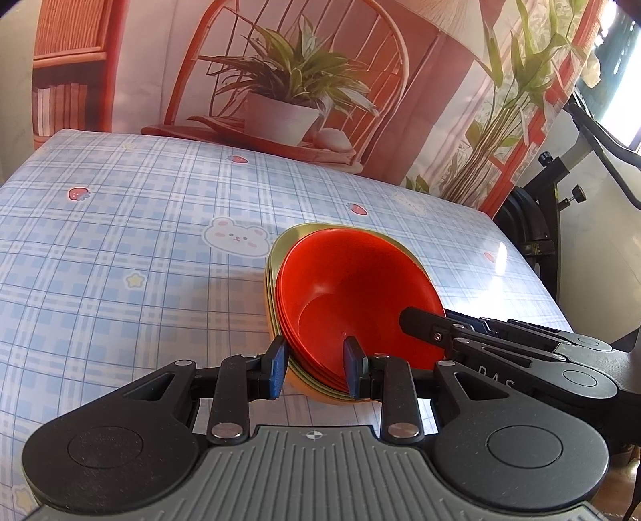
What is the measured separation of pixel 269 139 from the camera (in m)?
0.51

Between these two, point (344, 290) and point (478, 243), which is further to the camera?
point (478, 243)

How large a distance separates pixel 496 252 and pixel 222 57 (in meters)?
0.59

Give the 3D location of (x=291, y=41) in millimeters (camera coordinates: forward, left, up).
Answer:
(381, 38, 367)

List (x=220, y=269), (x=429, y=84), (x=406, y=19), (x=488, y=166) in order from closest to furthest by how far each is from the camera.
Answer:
(x=220, y=269) < (x=406, y=19) < (x=429, y=84) < (x=488, y=166)

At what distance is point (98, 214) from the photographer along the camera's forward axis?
22.9cm

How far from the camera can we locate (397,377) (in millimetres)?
85

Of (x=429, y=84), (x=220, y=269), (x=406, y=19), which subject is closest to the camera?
(x=220, y=269)

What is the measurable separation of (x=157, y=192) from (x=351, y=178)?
0.990 ft

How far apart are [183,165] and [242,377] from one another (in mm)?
328

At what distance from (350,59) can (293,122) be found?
0.16m

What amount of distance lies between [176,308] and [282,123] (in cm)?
41.4

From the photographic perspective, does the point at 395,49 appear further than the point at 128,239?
Yes

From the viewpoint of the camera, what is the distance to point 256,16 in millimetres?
334

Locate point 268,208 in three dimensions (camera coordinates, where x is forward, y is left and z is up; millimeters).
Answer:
(327, 51, 69)

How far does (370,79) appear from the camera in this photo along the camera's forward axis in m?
0.46

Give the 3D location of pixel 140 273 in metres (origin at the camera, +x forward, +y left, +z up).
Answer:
(0.208, 0.136, -0.002)

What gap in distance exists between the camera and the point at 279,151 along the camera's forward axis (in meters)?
0.53

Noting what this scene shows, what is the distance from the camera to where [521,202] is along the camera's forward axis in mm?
788

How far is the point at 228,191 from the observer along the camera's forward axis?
323 millimetres

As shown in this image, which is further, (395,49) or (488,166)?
(488,166)

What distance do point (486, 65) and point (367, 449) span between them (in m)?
0.70

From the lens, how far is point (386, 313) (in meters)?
0.22
